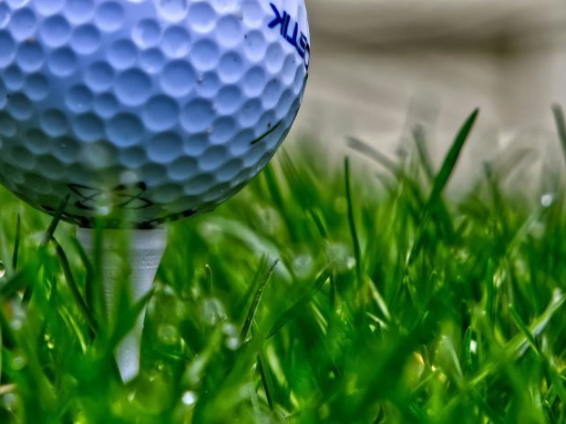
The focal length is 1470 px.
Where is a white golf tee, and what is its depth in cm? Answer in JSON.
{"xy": [138, 281], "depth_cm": 16.8}
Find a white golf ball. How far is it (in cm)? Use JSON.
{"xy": [124, 44], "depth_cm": 16.1}
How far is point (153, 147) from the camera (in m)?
0.16
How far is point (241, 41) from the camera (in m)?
0.17
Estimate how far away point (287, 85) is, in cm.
17.4
